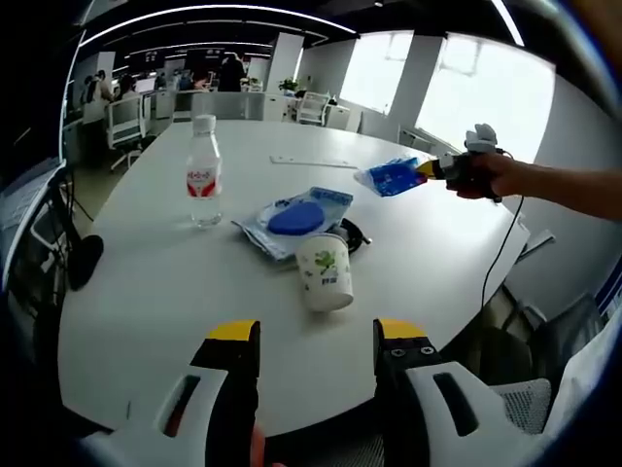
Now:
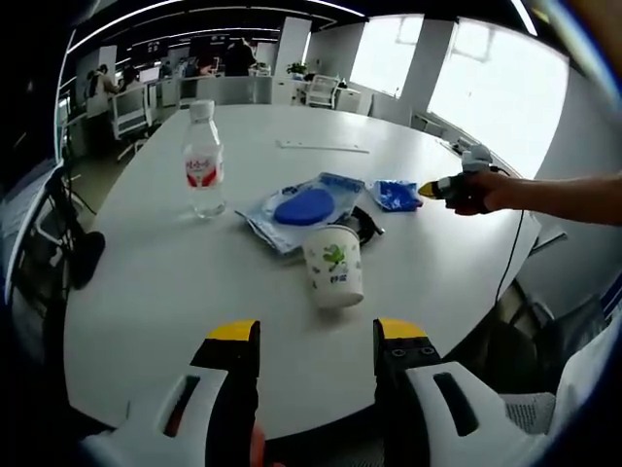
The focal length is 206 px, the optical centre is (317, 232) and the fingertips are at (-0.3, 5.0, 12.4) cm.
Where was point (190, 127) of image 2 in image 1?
[193, 140]
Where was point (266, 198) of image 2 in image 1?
[260, 210]
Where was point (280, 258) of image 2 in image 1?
[274, 264]
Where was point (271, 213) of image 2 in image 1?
[265, 224]
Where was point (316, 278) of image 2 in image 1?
[308, 281]
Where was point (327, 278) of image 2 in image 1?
[318, 280]
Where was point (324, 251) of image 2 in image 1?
[315, 256]
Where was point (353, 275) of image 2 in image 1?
[343, 278]
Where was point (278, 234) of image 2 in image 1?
[272, 243]
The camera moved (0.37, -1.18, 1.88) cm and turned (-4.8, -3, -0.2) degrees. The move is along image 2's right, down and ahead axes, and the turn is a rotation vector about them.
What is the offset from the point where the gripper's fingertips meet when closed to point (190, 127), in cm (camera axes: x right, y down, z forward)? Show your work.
Match in image 1: (193, 140)
Lens distortion: too large to triangulate
Depth: about 19.1 cm
Right of the camera: about -15.4 cm
Down from the camera: about -12.6 cm
Offset = (right, down, depth) - fingertips = (-15.4, -12.6, 19.1) - (-0.3, 5.0, 12.4) = (-15.1, -17.6, 6.7) cm
Between the fingers? no
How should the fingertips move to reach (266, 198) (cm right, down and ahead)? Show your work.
Match in image 1: (260, 210)
Lens distortion: small
Without the rotation = (260, 210) rotated by (4.8, 3, 0.2) degrees = (271, 193)
Parallax in x = 271 - 266 = 5 px, too small to triangulate
Depth: about 34.0 cm
Right of the camera: about -8.7 cm
Down from the camera: about -5.7 cm
Offset = (right, down, depth) - fingertips = (-8.7, -5.7, 34.0) - (-0.3, 5.0, 12.4) = (-8.4, -10.7, 21.6) cm
Between the fingers? no
